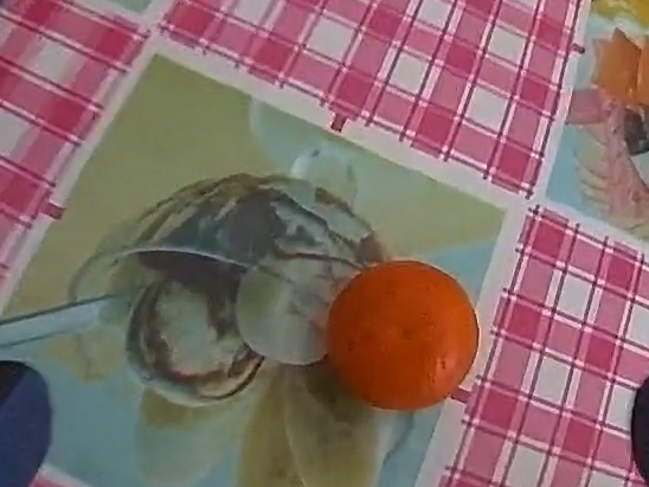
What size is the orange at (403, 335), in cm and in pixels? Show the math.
Actual size ≈ 3.5 cm
Opposite edges: (326, 335), (479, 335)
Size in the image = 479 − 326 = 153 px
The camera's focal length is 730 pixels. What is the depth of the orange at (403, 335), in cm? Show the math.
Distance from the camera = focal length × actual size ÷ size in the image = 730 × 3.5 ÷ 153 = 16.7 cm
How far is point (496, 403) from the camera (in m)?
0.183
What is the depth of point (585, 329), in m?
0.197
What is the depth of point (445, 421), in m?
0.178
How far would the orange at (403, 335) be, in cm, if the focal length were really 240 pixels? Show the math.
Distance from the camera = focal length × actual size ÷ size in the image = 240 × 3.5 ÷ 153 = 5.5 cm
